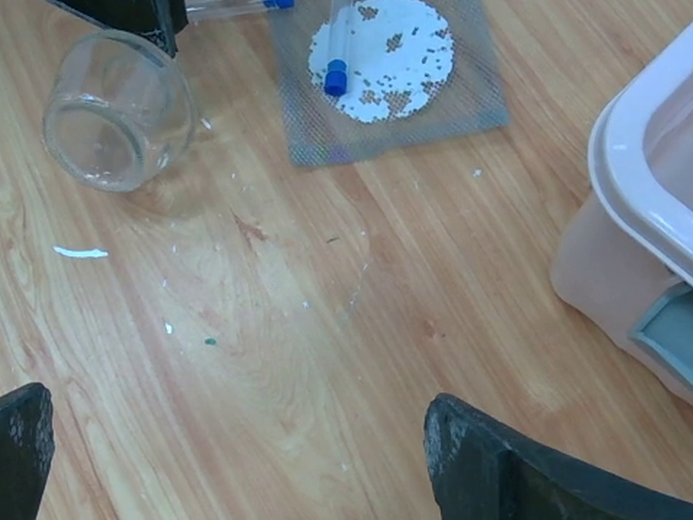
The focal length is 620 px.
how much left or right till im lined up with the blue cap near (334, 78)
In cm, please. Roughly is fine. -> Right 5 cm.
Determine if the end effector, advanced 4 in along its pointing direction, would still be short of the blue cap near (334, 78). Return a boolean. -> True
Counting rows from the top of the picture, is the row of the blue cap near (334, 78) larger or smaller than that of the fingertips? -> Smaller.
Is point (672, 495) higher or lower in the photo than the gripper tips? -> Lower.
